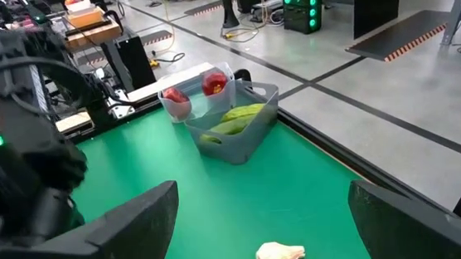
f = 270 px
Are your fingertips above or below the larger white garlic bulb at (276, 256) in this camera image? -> above
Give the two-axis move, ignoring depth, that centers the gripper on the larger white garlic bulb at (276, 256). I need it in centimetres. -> 4 cm to the right and 20 cm down
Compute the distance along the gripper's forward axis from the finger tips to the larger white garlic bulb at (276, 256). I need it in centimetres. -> 19 cm
